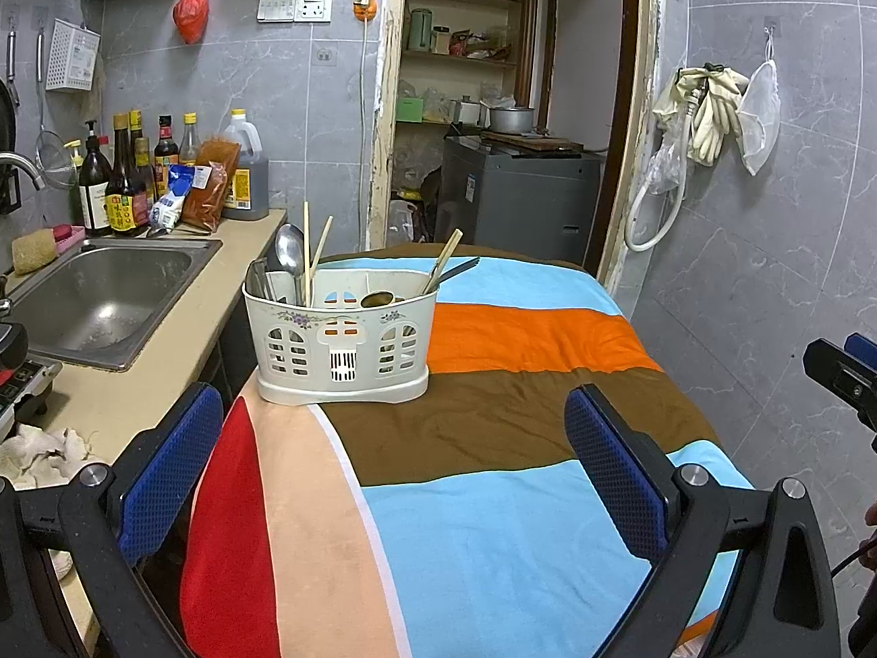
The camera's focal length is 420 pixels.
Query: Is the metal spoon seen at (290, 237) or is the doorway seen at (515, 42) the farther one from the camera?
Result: The doorway.
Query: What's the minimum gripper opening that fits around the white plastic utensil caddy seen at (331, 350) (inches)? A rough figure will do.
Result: 7 in.
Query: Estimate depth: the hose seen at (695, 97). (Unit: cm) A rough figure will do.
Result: 76 cm.
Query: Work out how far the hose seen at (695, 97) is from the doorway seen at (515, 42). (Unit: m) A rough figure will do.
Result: 1.50 m.
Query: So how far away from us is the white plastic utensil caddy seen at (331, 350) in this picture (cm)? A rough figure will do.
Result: 38 cm.
